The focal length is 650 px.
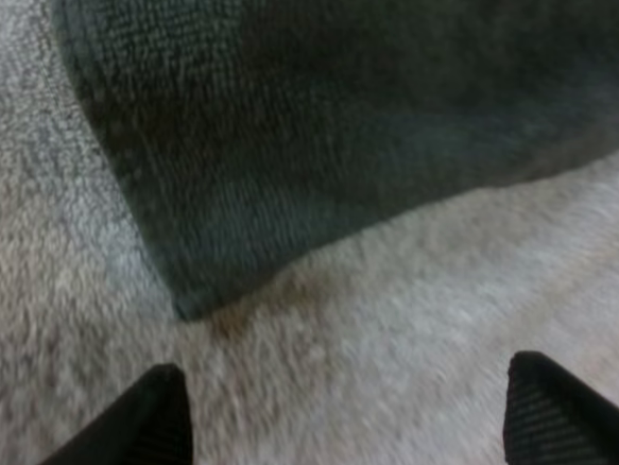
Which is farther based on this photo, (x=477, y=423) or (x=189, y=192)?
(x=477, y=423)

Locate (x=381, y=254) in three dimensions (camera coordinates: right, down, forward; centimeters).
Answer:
(2.2, 0.7, 19.3)

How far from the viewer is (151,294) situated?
17.5cm

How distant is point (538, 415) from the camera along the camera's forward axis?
9.2cm

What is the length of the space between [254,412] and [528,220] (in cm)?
10.4

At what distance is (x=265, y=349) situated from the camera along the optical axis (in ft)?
0.598

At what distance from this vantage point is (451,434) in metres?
0.196

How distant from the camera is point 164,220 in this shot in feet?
0.564

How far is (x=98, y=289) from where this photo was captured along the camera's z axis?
0.172m

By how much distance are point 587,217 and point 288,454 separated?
121 millimetres

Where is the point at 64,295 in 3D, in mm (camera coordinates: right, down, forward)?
(-63, 16, 170)

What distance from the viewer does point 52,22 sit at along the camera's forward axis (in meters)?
0.173

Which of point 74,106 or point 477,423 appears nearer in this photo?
point 74,106

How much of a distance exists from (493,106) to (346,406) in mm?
100

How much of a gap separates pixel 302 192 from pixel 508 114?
70 millimetres

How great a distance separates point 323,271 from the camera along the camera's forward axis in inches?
7.39

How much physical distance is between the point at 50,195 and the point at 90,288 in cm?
2.6

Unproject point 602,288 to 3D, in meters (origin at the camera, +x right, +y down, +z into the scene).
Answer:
(0.096, 0.018, 0.211)

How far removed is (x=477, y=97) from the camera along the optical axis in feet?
0.636
